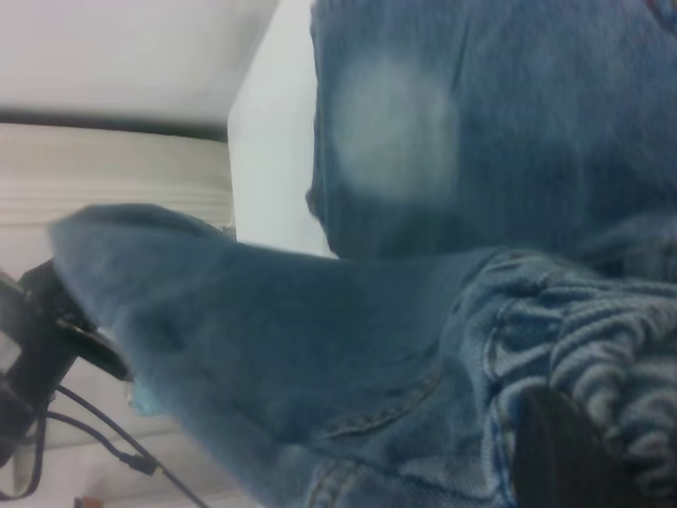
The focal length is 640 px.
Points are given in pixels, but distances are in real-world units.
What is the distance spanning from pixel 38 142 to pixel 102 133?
95 millimetres

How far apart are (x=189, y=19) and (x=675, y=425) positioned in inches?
30.95

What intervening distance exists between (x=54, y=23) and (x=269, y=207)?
1.074ft

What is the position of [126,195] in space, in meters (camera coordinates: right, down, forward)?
(-0.331, -0.105, 1.038)

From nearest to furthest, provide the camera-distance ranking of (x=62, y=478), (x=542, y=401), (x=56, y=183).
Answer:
(x=542, y=401), (x=56, y=183), (x=62, y=478)

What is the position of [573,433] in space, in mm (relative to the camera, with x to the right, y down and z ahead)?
(38, 28, 103)

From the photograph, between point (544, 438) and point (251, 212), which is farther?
point (251, 212)

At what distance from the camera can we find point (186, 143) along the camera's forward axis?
3.601 ft

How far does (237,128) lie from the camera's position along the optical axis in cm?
95.4

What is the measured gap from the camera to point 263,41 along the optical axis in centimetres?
77.7

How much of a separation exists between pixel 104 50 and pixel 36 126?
0.230 metres

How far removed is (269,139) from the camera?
786 mm

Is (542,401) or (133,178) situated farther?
(133,178)

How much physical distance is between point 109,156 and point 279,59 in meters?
0.428

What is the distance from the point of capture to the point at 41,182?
0.978 meters

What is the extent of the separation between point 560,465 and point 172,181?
102.4 cm

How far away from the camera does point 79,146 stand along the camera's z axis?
100.8cm

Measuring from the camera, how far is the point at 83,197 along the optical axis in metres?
1.017

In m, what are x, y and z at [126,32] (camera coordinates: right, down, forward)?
(-0.254, -0.281, 0.798)

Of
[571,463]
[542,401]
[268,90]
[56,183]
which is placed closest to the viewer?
[571,463]

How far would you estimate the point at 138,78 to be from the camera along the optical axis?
927 millimetres

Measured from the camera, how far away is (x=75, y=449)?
3046 mm

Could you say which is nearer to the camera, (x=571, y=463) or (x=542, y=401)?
(x=571, y=463)
